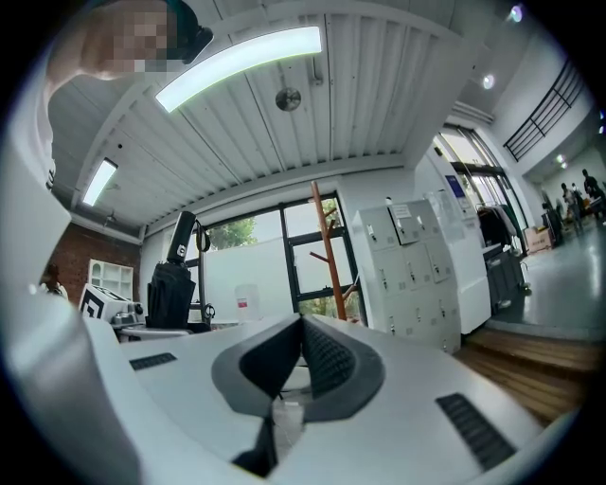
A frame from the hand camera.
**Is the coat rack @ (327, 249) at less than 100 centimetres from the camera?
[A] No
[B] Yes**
B

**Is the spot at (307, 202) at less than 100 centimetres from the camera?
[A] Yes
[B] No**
B

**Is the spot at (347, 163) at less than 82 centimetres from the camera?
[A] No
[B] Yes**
A

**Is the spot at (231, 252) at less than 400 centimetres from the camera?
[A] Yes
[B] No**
A

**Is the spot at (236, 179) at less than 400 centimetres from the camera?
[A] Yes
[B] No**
A

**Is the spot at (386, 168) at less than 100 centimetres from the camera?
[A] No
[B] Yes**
A

